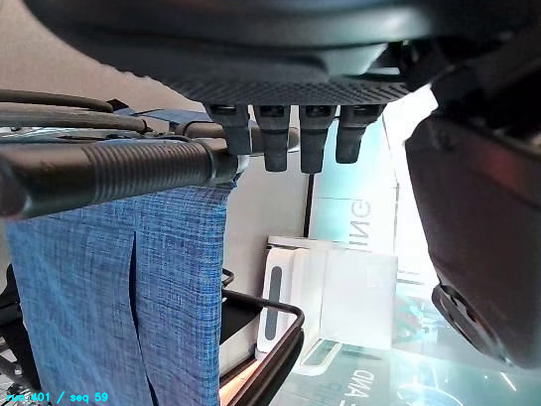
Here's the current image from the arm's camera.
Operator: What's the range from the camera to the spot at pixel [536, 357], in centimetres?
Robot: Roughly 6.6cm.
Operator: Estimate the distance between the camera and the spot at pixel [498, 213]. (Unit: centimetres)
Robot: Roughly 6.0cm.
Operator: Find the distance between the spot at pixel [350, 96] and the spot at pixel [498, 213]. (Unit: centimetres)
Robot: Roughly 4.3cm.
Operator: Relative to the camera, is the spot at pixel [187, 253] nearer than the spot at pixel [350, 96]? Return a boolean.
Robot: False
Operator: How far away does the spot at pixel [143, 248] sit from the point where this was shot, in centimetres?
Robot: Roughly 31.5cm.
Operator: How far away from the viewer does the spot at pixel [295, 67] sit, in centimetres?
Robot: Roughly 6.1cm.
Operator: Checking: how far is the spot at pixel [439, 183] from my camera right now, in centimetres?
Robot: Roughly 7.1cm.
